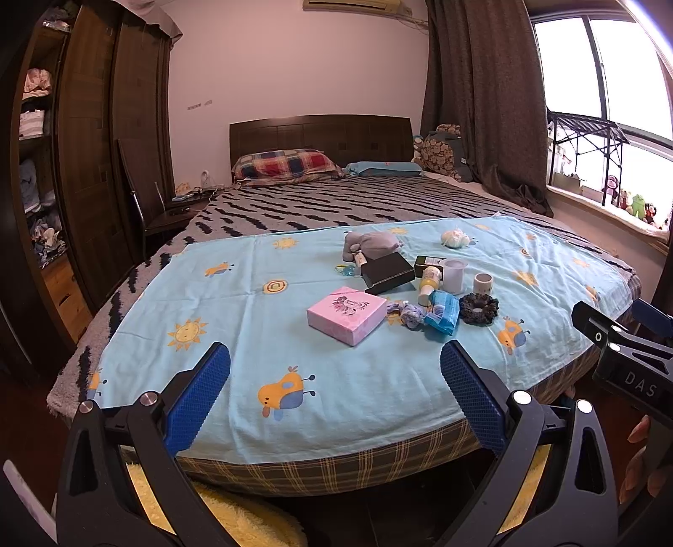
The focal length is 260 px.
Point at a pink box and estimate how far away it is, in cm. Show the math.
Position in the image: (349, 314)
Edge pixels: (321, 300), (376, 326)
Apparent size = √((376 - 321)² + (326 - 300)²) = 61 px
Actual size ≈ 7.9 cm
Depth = focal length · actual size / apparent size = 260 · 7.9 / 61 = 33.7 cm
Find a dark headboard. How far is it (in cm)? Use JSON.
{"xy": [347, 137], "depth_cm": 185.5}
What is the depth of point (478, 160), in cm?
134.1
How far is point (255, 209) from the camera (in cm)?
101.6
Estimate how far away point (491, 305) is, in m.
0.313
